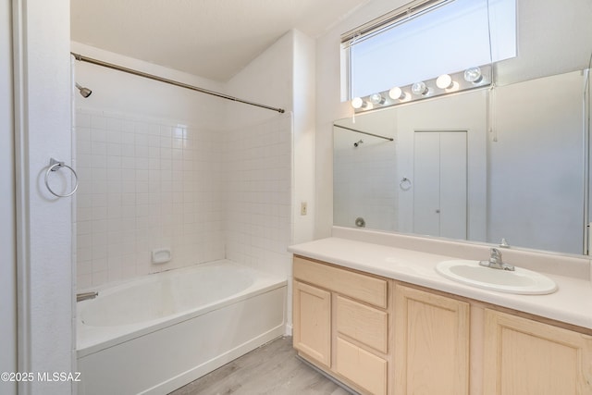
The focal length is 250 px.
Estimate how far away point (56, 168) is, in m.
1.045
